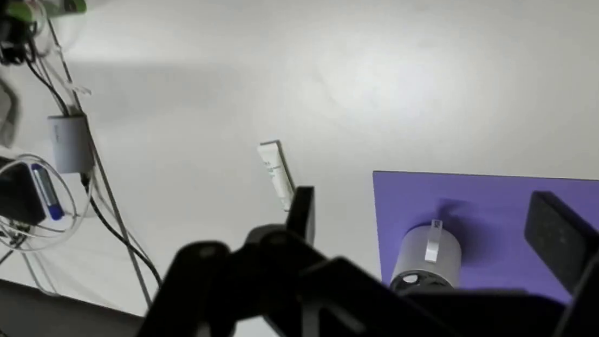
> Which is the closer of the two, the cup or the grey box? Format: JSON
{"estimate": "cup"}
